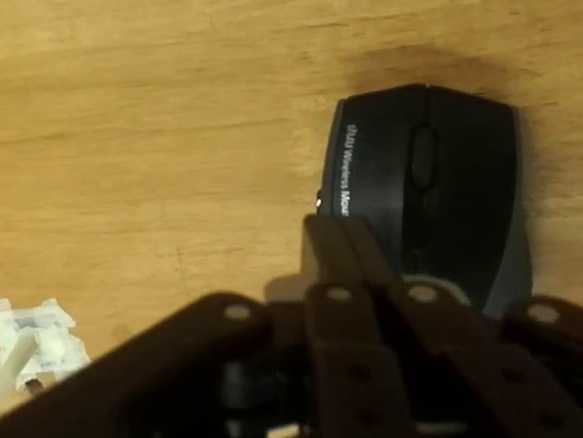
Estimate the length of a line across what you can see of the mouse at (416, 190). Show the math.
True span ≈ 6.6 cm
Edges: (323, 172), (527, 213)
Span in the image = √((527 - 323)² + (213 - 172)²) = 208 px
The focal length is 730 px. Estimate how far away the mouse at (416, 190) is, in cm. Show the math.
Distance = focal length · true span / span in the image = 730 · 6.6 / 208 = 23.2 cm
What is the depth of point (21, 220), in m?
0.30
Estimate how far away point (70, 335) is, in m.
0.31
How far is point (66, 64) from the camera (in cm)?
26.7
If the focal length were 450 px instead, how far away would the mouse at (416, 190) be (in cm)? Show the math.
Distance = focal length · true span / span in the image = 450 · 6.6 / 208 = 14.3 cm
